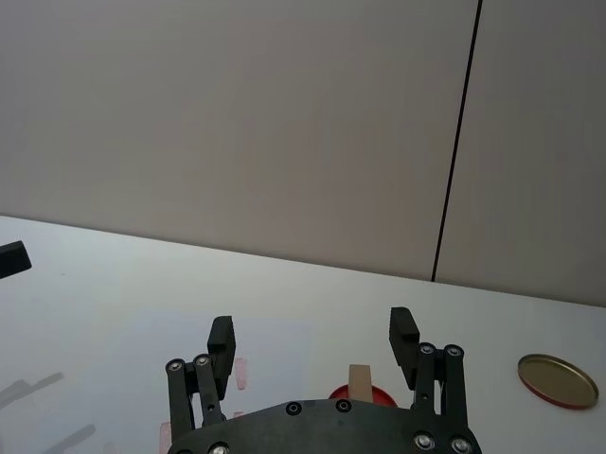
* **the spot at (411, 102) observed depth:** 20.2 inches.
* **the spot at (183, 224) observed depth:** 25.8 inches.
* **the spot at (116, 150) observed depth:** 25.4 inches.
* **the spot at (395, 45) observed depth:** 19.6 inches.
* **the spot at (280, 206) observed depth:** 23.7 inches.
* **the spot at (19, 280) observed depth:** 20.7 inches.
